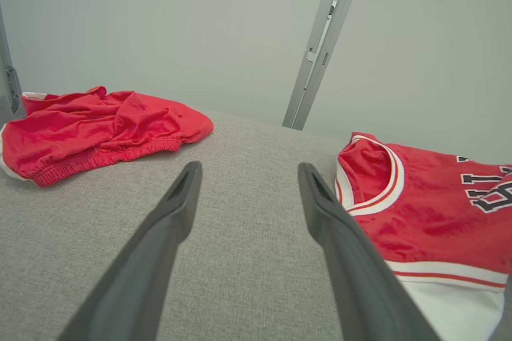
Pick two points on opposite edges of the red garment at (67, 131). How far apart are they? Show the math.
Actual span: about 25.6 cm
Endpoints: (3, 149), (178, 102)
Span in the image = sqrt((178 - 3)^2 + (149 - 102)^2) = 181 px
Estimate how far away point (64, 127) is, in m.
0.295
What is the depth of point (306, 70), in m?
0.732
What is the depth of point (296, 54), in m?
0.713
